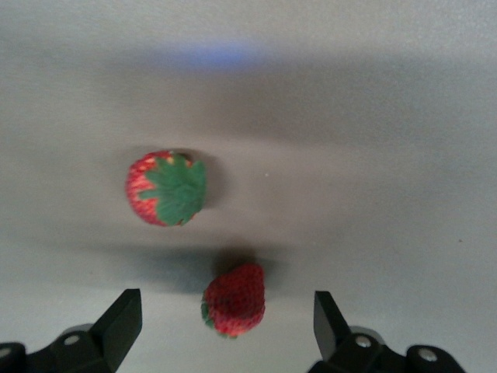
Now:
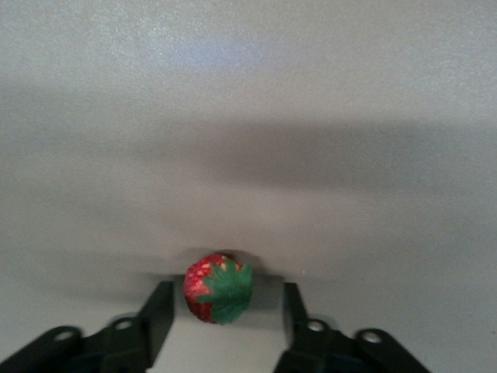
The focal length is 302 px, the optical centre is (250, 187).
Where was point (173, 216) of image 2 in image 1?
[112, 106]
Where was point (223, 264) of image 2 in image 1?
[170, 158]
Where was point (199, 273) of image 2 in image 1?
[142, 167]
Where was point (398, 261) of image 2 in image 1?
[368, 164]
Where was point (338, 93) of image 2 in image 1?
out of view
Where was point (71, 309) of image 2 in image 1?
[7, 219]
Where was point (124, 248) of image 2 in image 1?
[58, 146]
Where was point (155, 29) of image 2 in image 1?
out of view
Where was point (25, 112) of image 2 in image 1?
out of view
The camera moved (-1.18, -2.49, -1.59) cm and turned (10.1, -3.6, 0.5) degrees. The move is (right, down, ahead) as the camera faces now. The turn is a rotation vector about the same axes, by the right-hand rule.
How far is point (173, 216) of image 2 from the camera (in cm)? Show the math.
Same point in image 1: (112, 106)
Lens distortion: small
With the camera's turn undone = (112, 106) rotated by (-10.1, 3.6, -0.5) degrees = (138, 163)
Parallax in y = 163 − 216 = -53 px
Pixels from centre = 163 − 187 = -24 px
Depth = (focal length × move down − pixels from centre × move ahead) ÷ parallax = (302 × (-2.49) − (-24) × (-1.59)) ÷ (-53) = (-751.98 − 38.16) ÷ (-53) = -790.14 ÷ (-53) = 14.9 cm
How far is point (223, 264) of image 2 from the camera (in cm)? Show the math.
Same point in image 1: (170, 158)
Lens distortion: small
With the camera's turn undone = (170, 158) rotated by (-10.1, 3.6, -0.5) degrees = (190, 212)
Parallax in y = 212 − 264 = -52 px
Pixels from centre = 212 − 187 = 25 px
Depth = (focal length × move down − pixels from centre × move ahead) ÷ parallax = (302 × (-2.49) − 25 × (-1.59)) ÷ (-52) = (-751.98 − (-39.75)) ÷ (-52) = -712.23 ÷ (-52) = 13.7 cm
